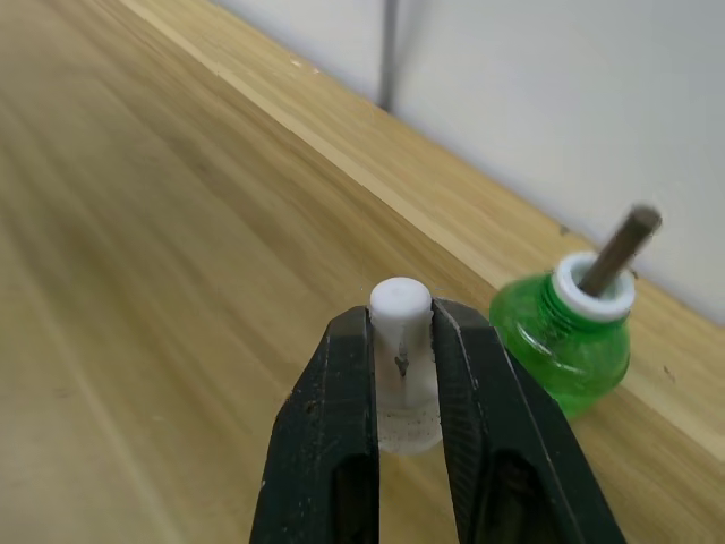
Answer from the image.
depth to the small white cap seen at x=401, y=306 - 9.4 cm.
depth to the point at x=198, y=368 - 16.3 cm.
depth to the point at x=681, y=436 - 16.2 cm.
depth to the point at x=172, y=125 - 26.3 cm.
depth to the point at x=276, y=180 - 23.7 cm.
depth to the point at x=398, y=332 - 9.4 cm.
